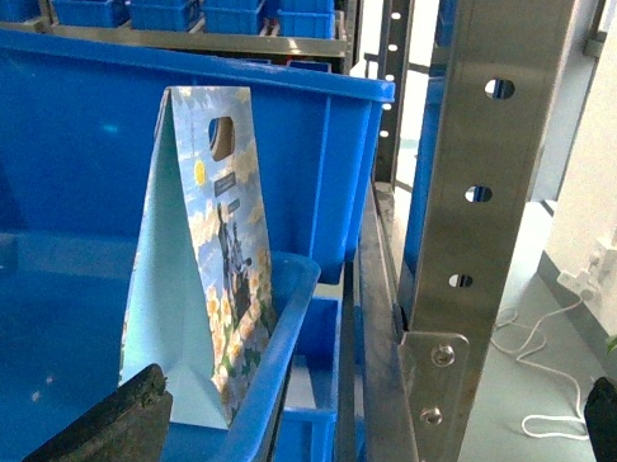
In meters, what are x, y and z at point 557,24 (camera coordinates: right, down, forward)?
(0.101, -0.083, 0.206)

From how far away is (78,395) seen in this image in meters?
0.272

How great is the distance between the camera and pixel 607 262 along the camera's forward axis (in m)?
1.484

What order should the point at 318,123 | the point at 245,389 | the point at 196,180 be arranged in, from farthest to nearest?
1. the point at 318,123
2. the point at 245,389
3. the point at 196,180

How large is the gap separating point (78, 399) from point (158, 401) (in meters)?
0.211

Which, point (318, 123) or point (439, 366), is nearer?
point (439, 366)

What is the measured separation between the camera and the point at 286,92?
37.9 centimetres

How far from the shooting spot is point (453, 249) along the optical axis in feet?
0.836

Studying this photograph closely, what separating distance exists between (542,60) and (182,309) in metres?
0.190

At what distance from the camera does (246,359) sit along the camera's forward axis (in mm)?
275

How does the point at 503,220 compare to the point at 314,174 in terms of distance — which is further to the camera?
the point at 314,174

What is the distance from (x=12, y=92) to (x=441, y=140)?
334mm

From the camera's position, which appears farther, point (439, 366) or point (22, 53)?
point (22, 53)

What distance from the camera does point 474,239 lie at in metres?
0.251

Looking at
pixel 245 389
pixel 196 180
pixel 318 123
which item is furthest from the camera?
pixel 318 123

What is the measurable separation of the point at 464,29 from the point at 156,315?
0.178 m

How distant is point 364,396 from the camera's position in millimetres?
244

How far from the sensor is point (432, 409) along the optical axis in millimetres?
299

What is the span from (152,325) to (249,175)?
0.364 ft

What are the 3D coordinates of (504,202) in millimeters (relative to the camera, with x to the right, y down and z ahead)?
(94, -14, 241)

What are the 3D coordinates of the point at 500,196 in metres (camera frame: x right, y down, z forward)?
(0.092, -0.016, 0.239)

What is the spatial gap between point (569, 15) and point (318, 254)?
0.846ft

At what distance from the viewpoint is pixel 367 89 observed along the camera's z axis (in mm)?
373
